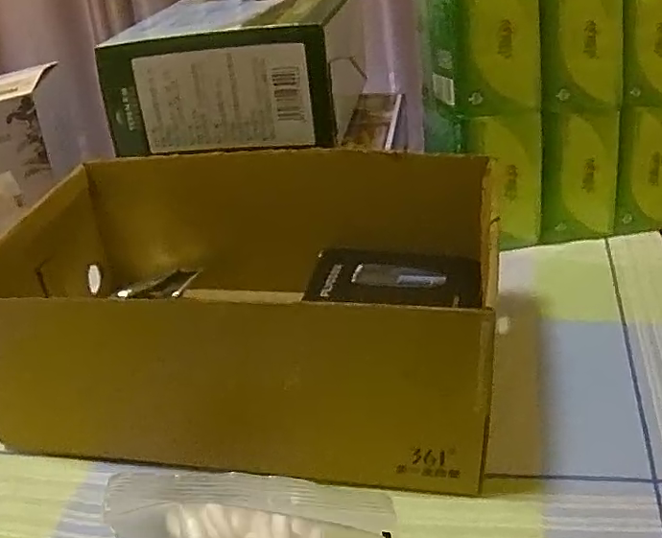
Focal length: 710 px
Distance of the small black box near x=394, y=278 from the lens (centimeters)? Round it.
53 centimeters or so.
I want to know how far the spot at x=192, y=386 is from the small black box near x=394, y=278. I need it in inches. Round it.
Around 8 inches.
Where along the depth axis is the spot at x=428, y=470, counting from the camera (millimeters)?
Around 398 millimeters.
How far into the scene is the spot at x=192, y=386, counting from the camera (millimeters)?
Maybe 399 millimeters.
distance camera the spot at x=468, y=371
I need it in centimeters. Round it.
It's about 36 centimeters away.
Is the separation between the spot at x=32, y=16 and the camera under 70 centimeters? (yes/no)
no
